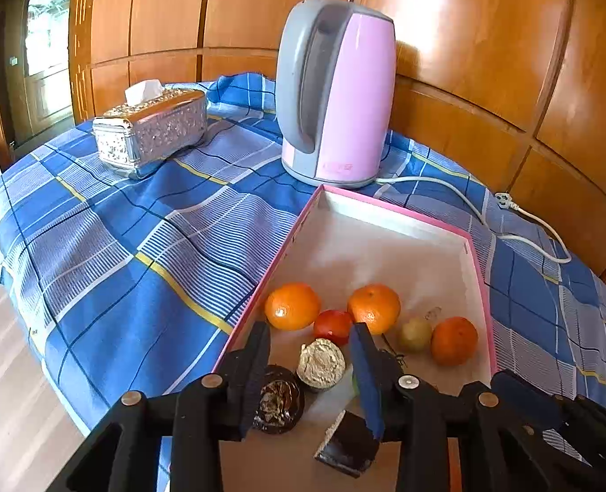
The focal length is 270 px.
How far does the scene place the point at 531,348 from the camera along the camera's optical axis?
21.0 cm

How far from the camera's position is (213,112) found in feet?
1.792

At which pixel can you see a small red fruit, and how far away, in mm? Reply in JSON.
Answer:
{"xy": [332, 326], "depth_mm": 177}

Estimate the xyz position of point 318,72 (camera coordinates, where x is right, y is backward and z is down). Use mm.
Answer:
(16, -256, -190)

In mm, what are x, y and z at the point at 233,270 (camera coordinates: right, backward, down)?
(-61, -232, 21)

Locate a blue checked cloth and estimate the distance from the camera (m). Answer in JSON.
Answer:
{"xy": [133, 268], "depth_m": 0.220}

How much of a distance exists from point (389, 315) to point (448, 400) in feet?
0.397

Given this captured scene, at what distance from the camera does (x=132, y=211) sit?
0.283 m

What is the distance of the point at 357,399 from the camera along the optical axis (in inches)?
6.34

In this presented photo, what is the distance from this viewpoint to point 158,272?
21.0cm

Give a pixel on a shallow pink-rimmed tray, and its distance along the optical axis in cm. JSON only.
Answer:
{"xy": [480, 287], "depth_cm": 22.0}

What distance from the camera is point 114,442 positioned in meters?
0.046

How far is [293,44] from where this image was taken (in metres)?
0.203

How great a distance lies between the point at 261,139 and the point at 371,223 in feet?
0.866

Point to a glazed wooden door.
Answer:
(44, 50)

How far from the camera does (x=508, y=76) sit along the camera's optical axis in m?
0.307

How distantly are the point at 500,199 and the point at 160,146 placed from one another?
1.992 ft

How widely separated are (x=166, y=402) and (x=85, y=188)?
15.81 inches

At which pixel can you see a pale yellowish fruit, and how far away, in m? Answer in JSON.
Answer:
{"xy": [415, 334], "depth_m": 0.184}

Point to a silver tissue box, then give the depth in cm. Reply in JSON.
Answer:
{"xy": [151, 132], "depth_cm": 32.0}

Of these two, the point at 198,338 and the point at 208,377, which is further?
the point at 198,338

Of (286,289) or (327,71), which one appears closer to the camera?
(286,289)

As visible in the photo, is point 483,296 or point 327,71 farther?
point 327,71
